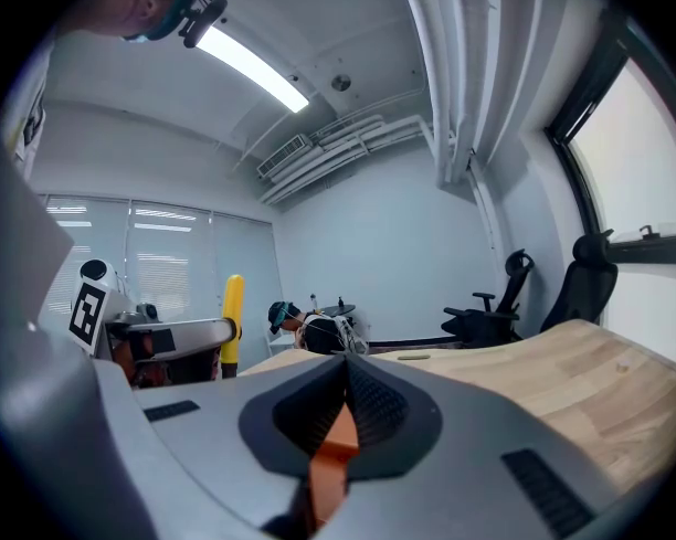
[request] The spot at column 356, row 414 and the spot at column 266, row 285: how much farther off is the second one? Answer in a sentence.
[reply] Subtracting the depth of the spot at column 356, row 414 from that of the spot at column 266, row 285 gives 245 centimetres.
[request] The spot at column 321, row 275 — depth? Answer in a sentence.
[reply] The distance between the lens and the spot at column 321, row 275 is 255 centimetres.
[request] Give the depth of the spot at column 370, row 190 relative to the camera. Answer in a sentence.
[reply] Along the camera's viewing axis, the spot at column 370, row 190 is 220 centimetres out.
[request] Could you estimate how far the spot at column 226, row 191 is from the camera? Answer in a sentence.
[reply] The camera is separated from the spot at column 226, row 191 by 219 centimetres.
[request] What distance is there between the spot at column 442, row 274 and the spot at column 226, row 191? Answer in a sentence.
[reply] Taking depth into account, the spot at column 442, row 274 and the spot at column 226, row 191 are 322 centimetres apart.
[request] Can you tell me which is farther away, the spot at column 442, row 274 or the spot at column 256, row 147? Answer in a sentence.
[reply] As for the spot at column 442, row 274 and the spot at column 256, row 147, the farther away is the spot at column 256, row 147.
